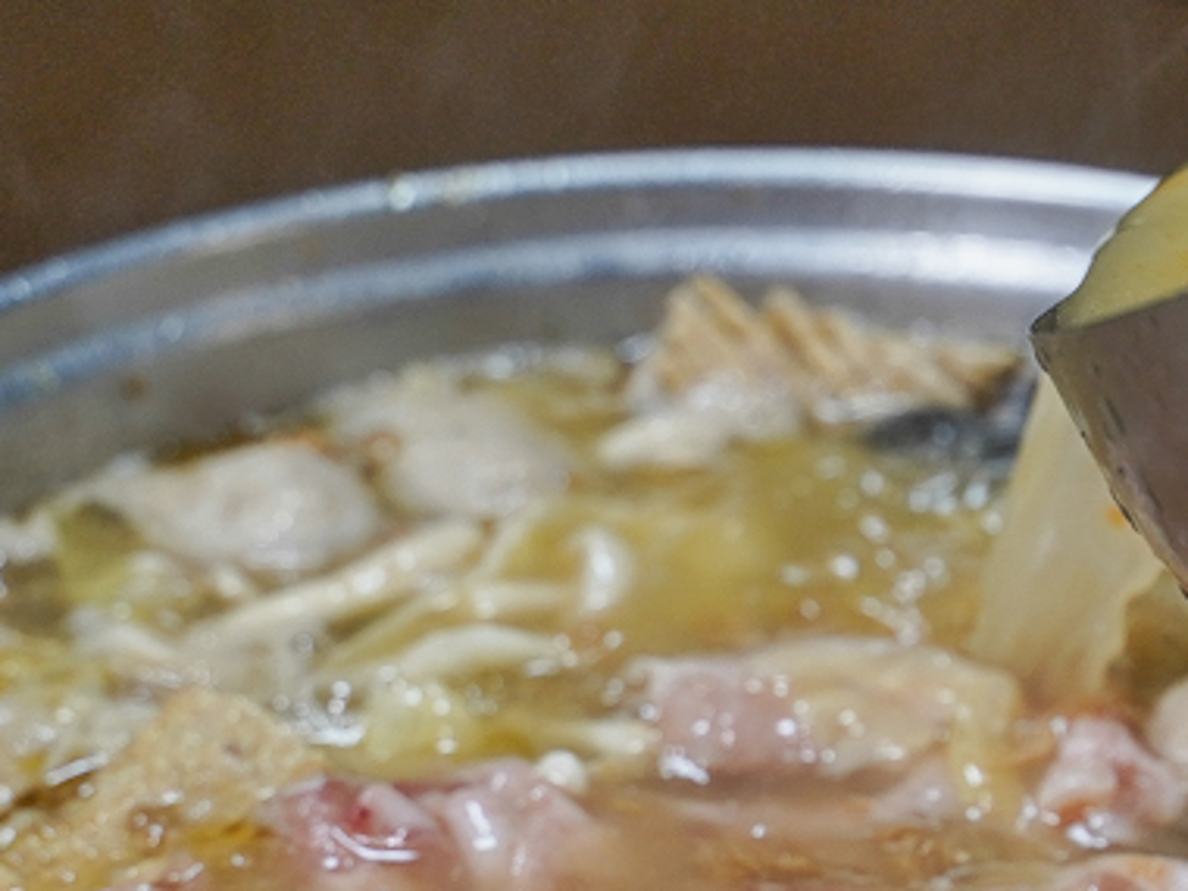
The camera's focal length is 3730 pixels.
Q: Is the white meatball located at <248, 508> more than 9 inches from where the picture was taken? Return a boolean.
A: true
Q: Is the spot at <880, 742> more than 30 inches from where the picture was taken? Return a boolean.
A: false
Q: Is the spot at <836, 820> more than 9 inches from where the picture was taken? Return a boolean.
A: true
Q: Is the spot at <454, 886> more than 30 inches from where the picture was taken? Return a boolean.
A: false
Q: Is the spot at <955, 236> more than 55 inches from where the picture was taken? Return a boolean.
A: false
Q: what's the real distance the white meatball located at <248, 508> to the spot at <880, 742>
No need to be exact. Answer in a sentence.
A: The direct distance between the white meatball located at <248, 508> and the spot at <880, 742> works out to 0.11 meters.
